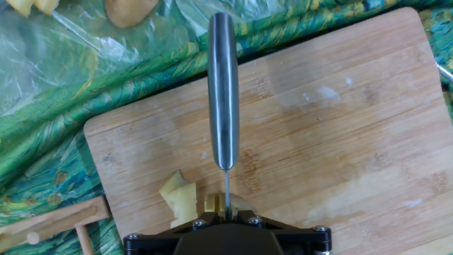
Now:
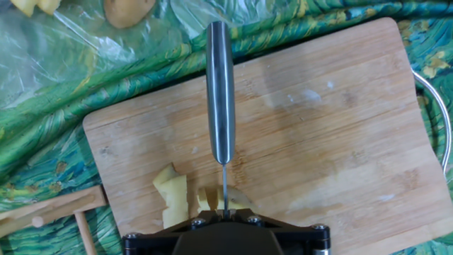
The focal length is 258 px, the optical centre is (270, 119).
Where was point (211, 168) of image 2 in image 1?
[221, 175]
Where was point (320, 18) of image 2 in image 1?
[337, 9]
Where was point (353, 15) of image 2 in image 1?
[372, 6]
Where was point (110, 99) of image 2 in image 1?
[113, 103]
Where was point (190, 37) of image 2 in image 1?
[197, 35]
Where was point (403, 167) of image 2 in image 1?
[430, 169]
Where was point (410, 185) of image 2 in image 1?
[438, 189]
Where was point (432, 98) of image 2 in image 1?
out of view
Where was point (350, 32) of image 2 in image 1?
[368, 24]
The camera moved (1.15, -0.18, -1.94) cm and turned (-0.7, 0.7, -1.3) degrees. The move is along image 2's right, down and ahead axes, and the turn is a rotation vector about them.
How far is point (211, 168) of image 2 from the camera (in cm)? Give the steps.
Match in image 1: (221, 175)
Lens distortion: small
With the camera's turn undone = (221, 175) rotated by (0.7, -0.7, 1.3) degrees = (217, 171)
Disparity in x = 217 - 211 = 6 px, too small to triangulate
Depth ≈ 27.0 cm
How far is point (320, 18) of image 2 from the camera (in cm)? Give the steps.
Match in image 1: (337, 9)
Lens distortion: too large to triangulate
Depth ≈ 28.4 cm
